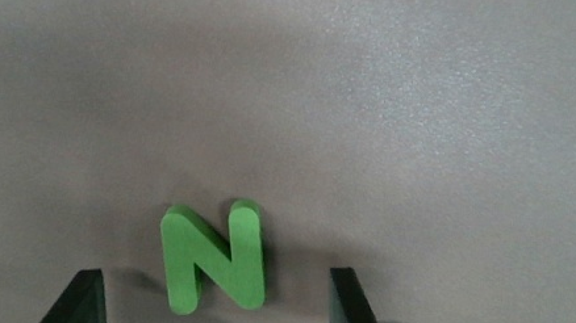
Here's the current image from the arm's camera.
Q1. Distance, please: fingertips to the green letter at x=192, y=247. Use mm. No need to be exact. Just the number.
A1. 22

